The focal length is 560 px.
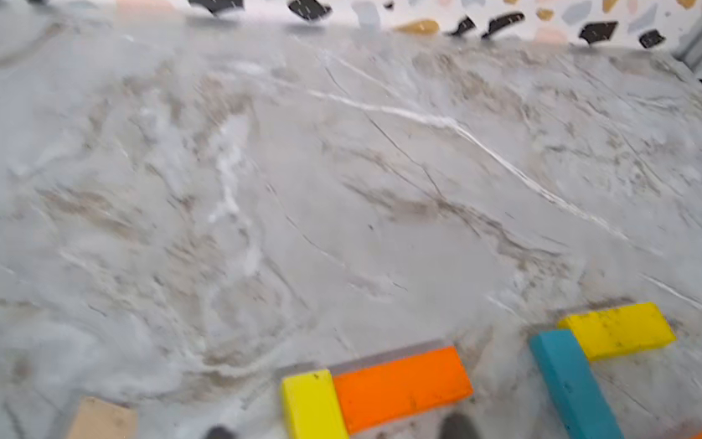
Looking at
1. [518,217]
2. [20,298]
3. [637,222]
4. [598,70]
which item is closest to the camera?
[20,298]

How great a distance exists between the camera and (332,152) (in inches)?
18.22

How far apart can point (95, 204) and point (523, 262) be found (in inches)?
12.82

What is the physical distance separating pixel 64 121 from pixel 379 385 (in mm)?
274

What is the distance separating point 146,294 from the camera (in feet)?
1.141

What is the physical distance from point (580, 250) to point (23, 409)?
1.376ft

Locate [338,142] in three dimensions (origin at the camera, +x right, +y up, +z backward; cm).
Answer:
(-1.2, 6.3, -47.2)

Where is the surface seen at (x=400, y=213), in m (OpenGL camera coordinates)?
(0.038, 0.007, -0.454)

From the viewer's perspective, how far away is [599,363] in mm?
440

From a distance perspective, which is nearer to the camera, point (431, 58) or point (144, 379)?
point (144, 379)

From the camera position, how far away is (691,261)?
54.0 cm

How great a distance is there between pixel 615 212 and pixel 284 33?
13.67 inches

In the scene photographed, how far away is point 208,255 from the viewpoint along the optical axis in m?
0.376

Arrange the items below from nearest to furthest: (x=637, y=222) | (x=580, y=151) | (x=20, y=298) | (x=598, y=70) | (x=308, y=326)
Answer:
1. (x=20, y=298)
2. (x=308, y=326)
3. (x=637, y=222)
4. (x=580, y=151)
5. (x=598, y=70)

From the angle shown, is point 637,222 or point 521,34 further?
point 521,34

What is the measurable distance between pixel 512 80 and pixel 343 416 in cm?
40.7

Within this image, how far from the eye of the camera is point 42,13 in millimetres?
437

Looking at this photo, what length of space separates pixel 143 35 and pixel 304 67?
0.475 feet

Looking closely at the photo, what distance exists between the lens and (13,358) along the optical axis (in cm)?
30.5

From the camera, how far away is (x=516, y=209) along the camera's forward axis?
500mm

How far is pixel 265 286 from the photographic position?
0.379 metres

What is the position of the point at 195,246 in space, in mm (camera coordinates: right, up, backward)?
(-105, -15, -377)

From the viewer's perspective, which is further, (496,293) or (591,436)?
(496,293)
